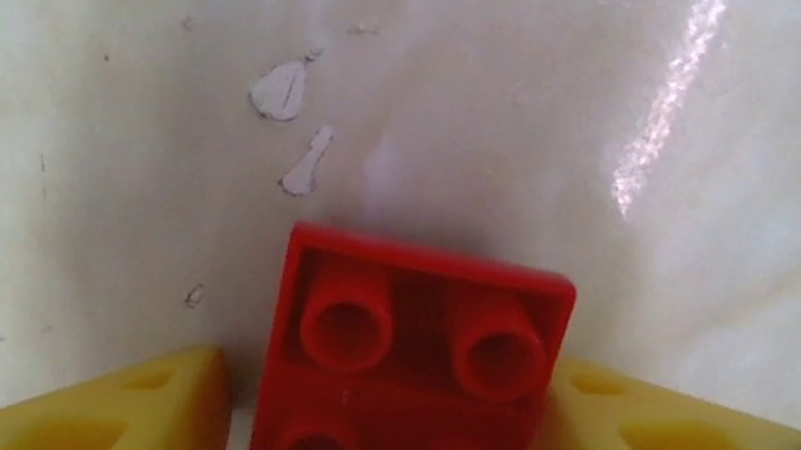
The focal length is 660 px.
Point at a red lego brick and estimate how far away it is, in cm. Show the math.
Position in the image: (409, 362)
Endpoints: (263, 379), (534, 432)
Span in pixels = √((534 − 263)² + (432 − 379)²) = 276 px
Actual span ≈ 3.2 cm
Distance from the camera = focal length × actual span / span in pixels = 660 × 3.2 / 276 = 7.7 cm
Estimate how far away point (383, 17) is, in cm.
8.1
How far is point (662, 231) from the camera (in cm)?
8.7
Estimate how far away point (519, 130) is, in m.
0.084
